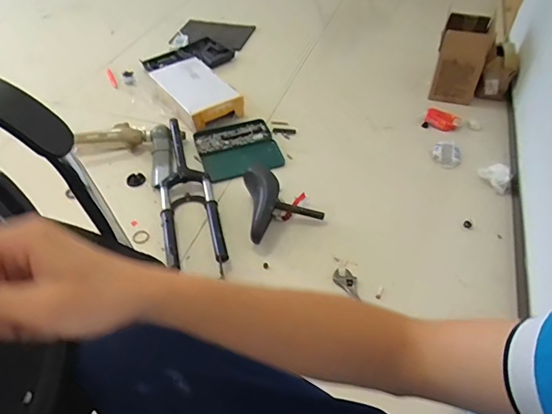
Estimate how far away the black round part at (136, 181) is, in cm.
130.3
